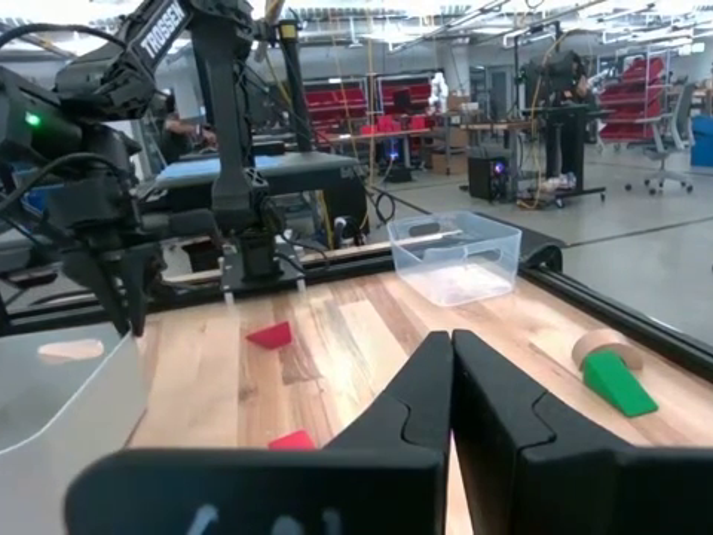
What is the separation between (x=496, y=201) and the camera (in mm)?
5026

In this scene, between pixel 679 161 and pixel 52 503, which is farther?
pixel 679 161

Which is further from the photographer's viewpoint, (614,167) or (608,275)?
(614,167)

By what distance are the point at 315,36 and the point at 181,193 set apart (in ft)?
12.975

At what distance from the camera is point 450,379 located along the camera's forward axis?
0.078 metres

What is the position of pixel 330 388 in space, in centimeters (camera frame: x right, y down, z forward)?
(-2.4, 11.8, 47.3)

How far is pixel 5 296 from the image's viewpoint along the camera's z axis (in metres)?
0.781

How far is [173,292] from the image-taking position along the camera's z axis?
2.417 feet

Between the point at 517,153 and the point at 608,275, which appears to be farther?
the point at 517,153

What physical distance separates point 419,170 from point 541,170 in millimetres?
1288

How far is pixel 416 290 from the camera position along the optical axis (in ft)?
2.270

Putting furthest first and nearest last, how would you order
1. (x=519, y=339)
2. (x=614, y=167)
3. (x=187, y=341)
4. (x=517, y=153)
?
(x=614, y=167)
(x=517, y=153)
(x=187, y=341)
(x=519, y=339)

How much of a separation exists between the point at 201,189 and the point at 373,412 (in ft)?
3.640

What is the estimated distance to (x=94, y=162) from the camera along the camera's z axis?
0.459m

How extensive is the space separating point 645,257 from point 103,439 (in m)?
3.494

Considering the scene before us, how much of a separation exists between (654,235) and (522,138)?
1.874 meters

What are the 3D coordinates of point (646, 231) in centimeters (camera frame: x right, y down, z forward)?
(235.7, -29.5, 366.3)

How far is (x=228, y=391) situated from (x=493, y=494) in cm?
45.8

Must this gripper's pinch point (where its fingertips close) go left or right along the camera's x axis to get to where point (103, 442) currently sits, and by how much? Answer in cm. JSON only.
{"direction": "left", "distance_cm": 21.3}

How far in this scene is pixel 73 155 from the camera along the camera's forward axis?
0.439m

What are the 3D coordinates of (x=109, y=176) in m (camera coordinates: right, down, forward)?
(-0.207, -0.077, 0.427)

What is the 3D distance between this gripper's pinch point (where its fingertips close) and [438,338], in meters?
0.010

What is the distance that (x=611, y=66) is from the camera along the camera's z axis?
476.6 centimetres

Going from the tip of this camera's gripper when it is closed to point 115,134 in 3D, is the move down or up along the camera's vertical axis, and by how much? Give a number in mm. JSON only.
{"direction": "up", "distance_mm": 147}

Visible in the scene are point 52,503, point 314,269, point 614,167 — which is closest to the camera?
point 52,503

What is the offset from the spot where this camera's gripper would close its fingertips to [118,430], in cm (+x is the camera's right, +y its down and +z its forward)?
(-21.5, 11.4, 30.4)

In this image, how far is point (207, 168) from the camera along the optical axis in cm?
122.1
